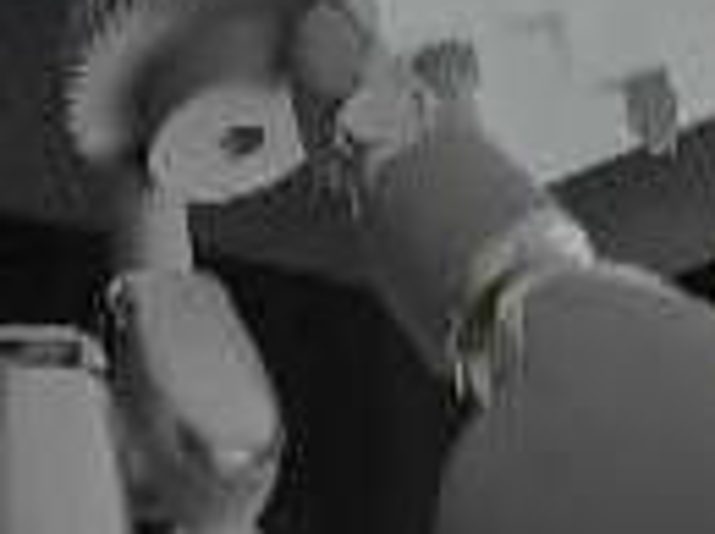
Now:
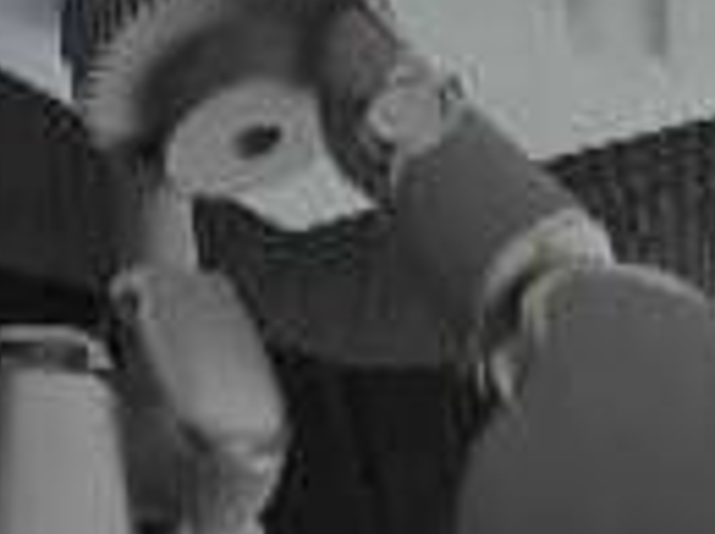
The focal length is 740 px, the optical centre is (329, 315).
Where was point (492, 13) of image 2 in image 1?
[692, 23]
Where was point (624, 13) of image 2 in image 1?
out of view
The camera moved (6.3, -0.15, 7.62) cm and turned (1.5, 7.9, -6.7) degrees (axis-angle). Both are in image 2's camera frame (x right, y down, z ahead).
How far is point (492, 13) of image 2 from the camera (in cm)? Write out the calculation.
Same point in image 1: (692, 23)
Lens distortion: too large to triangulate
Depth ≈ 18.1 cm
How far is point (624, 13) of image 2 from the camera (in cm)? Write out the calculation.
Same point in image 1: out of view, so can't triangulate
Depth ≈ 18.1 cm
